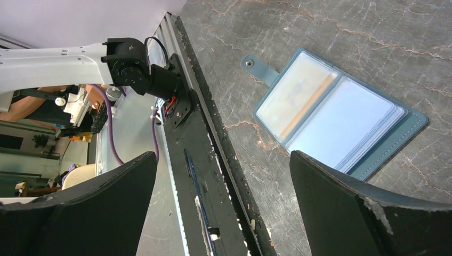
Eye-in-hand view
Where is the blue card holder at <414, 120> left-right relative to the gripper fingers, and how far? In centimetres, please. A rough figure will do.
15cm to the right
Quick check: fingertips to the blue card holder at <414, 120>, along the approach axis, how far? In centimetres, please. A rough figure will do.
4cm
